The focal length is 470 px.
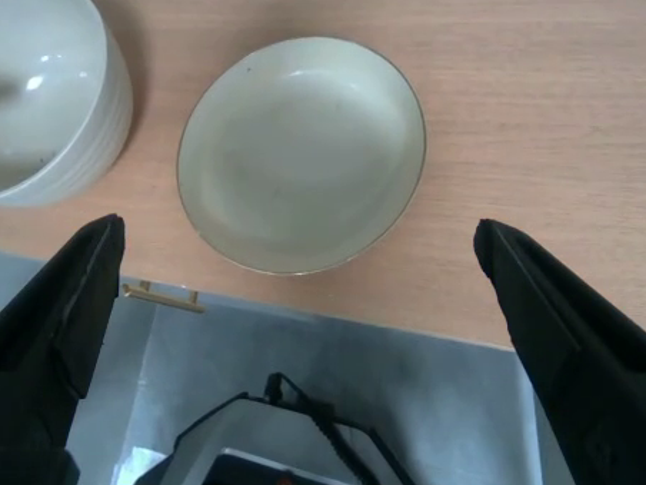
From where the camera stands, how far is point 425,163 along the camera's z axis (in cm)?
28.3

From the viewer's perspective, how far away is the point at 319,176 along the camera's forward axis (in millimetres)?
293

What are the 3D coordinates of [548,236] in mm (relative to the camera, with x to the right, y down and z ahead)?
(116, -3, 257)

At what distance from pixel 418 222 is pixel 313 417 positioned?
0.658 m

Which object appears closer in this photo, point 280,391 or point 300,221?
point 300,221

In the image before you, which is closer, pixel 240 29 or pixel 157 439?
pixel 240 29

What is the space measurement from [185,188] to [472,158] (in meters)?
0.173

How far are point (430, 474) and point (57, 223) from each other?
33.41 inches

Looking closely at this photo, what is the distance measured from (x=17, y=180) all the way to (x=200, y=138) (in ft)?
0.444

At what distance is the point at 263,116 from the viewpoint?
316mm

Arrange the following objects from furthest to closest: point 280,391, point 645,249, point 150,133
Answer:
point 280,391, point 150,133, point 645,249

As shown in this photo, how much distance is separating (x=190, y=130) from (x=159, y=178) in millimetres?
40

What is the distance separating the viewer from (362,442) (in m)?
0.872

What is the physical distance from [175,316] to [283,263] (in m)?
0.902

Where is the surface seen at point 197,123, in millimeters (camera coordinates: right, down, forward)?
(-85, -81, 312)

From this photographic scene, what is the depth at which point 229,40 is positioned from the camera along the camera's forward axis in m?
0.344

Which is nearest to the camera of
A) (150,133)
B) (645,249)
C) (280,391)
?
(645,249)

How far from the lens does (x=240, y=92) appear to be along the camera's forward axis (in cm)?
32.3

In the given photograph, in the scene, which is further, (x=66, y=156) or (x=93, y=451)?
(x=93, y=451)

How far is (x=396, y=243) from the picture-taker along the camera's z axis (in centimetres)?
27.1

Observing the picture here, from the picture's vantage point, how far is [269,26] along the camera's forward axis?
340 millimetres

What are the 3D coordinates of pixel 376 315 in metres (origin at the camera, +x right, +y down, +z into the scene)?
(0.028, 0.040, 0.260)

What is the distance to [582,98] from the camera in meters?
0.278
